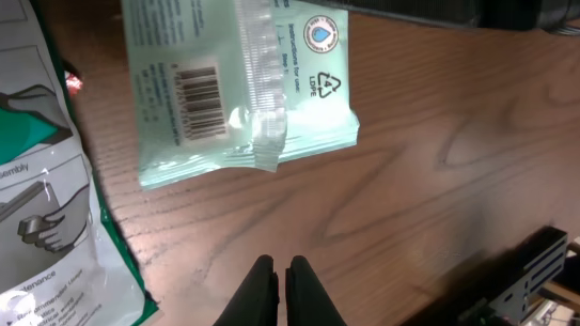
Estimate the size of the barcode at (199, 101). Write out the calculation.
Physical span ~ 2.3 cm
Edges: (194, 69), (205, 137)
Span in the image = sqrt((205 - 194)**2 + (137 - 69)**2) = 69 px
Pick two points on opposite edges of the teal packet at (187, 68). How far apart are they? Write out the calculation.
Physical span ~ 4.7 cm
Edges: (131, 74), (277, 60)
Span in the image = sqrt((277 - 131)**2 + (74 - 60)**2) = 147 px
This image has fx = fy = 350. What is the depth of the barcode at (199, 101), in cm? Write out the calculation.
Distance = focal length * physical span / span in the image = 350 * 2.3 / 69 = 11.7 cm
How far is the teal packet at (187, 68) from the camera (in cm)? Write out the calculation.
Distance = focal length * physical span / span in the image = 350 * 4.7 / 147 = 11.2 cm
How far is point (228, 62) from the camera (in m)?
0.111
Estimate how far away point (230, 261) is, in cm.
22.9
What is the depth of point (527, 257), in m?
0.422
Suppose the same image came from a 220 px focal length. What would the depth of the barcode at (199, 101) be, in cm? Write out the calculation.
Distance = focal length * physical span / span in the image = 220 * 2.3 / 69 = 7.3 cm
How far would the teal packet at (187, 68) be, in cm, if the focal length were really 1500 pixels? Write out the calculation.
Distance = focal length * physical span / span in the image = 1500 * 4.7 / 147 = 48.0 cm
